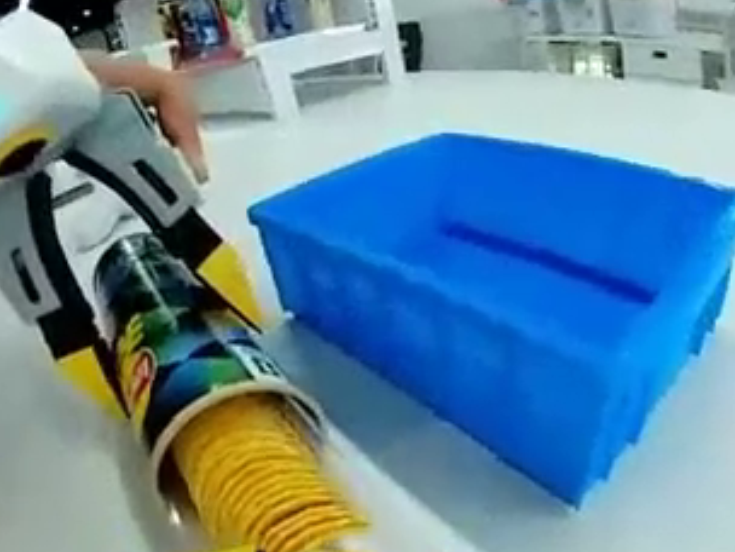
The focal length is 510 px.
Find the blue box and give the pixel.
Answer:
(508, 291)

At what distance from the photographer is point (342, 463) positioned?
20.6 centimetres

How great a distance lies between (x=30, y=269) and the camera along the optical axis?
0.195m

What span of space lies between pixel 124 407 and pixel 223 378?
97 millimetres

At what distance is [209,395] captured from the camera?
0.154m

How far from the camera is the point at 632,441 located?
0.600 feet

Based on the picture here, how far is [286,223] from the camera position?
250mm

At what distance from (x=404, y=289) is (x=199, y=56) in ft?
3.950

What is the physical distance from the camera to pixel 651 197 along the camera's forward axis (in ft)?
0.813

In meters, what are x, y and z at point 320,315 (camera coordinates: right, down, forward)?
(-0.025, 0.021, 0.274)

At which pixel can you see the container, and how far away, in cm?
[177,361], 17.5 cm

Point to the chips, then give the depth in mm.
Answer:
(255, 478), 135 mm

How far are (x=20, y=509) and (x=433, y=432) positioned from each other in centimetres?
20.7

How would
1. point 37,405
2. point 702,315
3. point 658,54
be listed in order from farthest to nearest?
point 658,54, point 37,405, point 702,315

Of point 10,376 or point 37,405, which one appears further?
point 10,376

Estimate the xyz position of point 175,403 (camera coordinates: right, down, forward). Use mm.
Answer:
(-63, 42, 157)

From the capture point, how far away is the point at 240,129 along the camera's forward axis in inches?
39.55

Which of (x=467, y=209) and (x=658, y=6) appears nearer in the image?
(x=467, y=209)

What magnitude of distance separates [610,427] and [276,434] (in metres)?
0.108

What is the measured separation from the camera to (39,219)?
0.654ft
